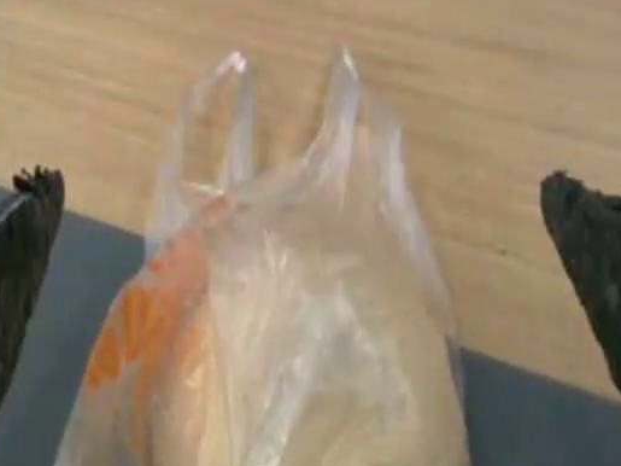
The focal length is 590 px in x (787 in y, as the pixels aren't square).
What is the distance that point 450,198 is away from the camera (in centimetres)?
22.3

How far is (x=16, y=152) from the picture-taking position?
20.8cm

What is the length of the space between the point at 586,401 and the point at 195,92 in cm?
16.2

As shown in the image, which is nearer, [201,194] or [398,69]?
[201,194]

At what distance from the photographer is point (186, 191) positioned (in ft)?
0.679

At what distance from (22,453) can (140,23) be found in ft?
0.532

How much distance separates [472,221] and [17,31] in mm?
202

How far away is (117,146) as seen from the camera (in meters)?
0.216

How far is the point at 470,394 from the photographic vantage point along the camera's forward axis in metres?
0.177

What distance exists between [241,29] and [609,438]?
18.8 cm

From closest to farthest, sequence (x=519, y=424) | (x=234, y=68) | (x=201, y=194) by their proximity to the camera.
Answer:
(x=519, y=424) < (x=201, y=194) < (x=234, y=68)

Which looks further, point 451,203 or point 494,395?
point 451,203

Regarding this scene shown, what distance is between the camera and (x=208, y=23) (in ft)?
0.883

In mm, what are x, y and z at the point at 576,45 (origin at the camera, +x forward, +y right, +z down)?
(292, 129, -69)

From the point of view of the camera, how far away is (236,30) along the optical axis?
10.54 inches

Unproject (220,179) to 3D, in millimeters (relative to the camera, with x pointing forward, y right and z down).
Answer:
(213, -33, -15)

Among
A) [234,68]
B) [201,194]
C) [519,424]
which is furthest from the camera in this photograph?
[234,68]

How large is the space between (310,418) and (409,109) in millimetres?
161

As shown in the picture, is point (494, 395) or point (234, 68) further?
point (234, 68)

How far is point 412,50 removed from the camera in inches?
10.85

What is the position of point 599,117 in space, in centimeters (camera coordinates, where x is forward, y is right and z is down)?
(26.2, 12.4, -3.8)

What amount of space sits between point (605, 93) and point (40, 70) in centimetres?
24.8

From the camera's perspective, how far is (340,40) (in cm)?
27.3
